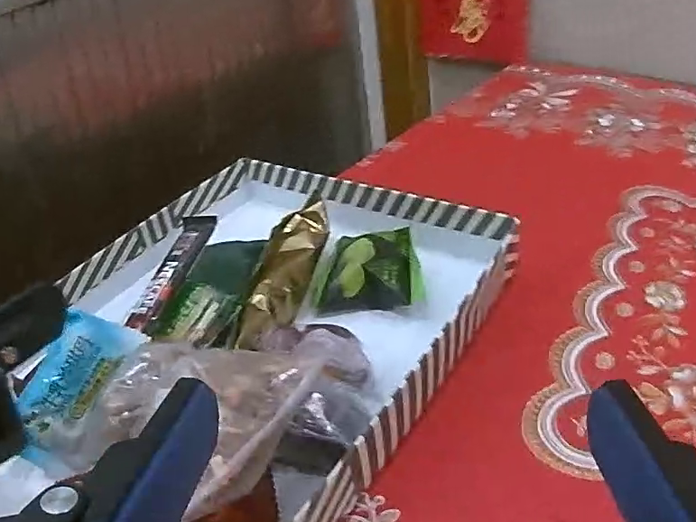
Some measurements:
If pixel size alone were used to judge real size, would that method underestimate or overestimate the blue packet at pixel x=80, y=361 relative to the gold packet at pixel x=296, y=243?
Answer: Overestimate.
Imagine looking back at the camera from the far side of the scene. Would the blue packet at pixel x=80, y=361 be on your right or left compared to the gold packet at pixel x=296, y=243?
Answer: Right.
Tallying items from right to left across the image, does the blue packet at pixel x=80, y=361 get tallied before the gold packet at pixel x=296, y=243?
Answer: No.
